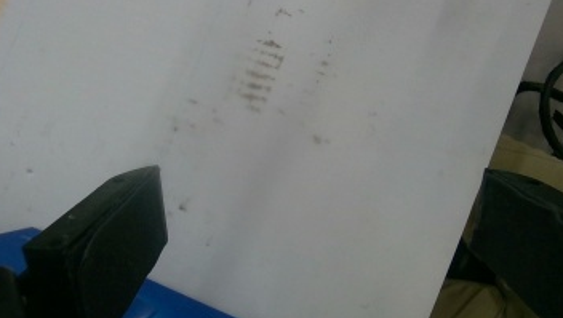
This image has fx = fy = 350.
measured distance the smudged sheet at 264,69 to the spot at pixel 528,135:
877mm
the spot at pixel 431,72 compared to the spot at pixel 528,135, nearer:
the spot at pixel 431,72
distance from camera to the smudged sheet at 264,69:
337mm
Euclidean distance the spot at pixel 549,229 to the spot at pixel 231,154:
285mm
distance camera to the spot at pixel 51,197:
335mm
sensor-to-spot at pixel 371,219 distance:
329mm
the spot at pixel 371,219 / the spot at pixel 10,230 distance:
350mm
